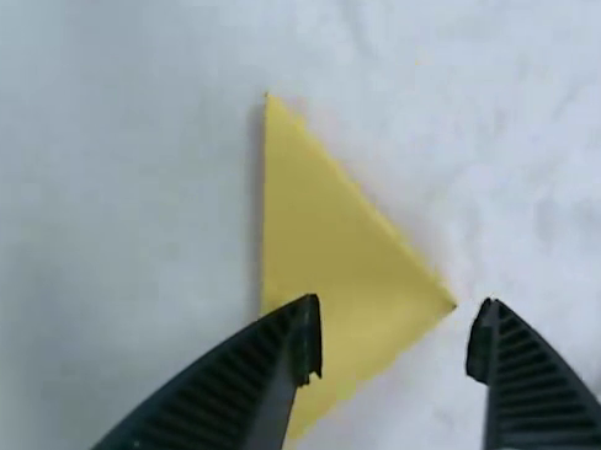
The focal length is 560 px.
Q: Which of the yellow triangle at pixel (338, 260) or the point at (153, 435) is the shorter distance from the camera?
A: the point at (153, 435)
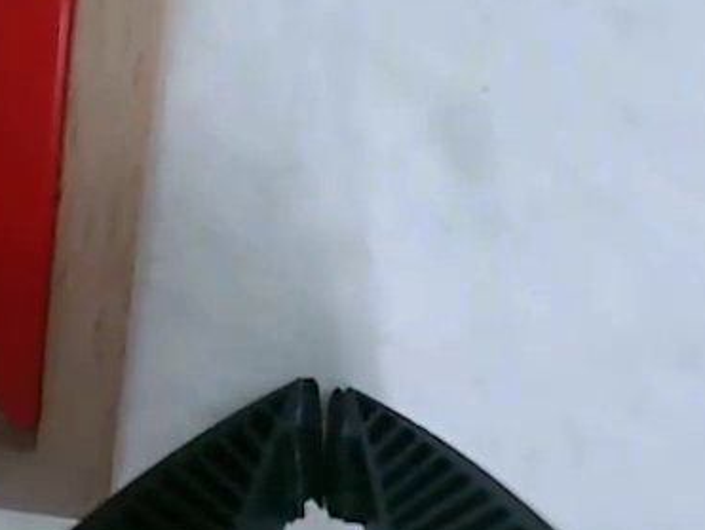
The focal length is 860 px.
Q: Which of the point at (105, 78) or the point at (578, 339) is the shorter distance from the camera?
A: the point at (105, 78)
